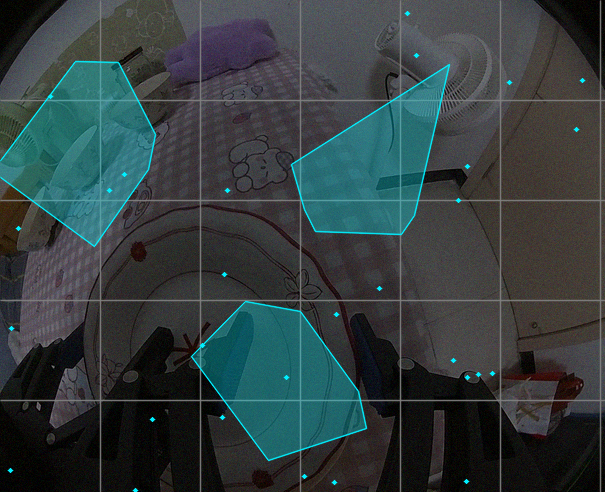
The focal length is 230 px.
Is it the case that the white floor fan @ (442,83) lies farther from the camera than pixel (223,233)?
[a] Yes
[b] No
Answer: a
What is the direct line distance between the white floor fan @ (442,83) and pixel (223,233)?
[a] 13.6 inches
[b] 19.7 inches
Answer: b
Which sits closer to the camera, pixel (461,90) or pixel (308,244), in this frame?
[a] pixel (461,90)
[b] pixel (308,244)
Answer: b
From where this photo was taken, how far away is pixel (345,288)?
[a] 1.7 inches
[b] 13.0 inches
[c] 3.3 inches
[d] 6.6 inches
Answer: d
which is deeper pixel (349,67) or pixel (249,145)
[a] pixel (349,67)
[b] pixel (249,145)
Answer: a
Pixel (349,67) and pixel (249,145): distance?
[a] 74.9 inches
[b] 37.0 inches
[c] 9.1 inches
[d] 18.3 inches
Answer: d
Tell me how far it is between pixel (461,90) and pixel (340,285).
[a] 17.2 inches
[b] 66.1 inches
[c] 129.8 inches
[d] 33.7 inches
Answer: a
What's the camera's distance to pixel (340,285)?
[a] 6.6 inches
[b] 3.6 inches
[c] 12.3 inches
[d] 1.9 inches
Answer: a
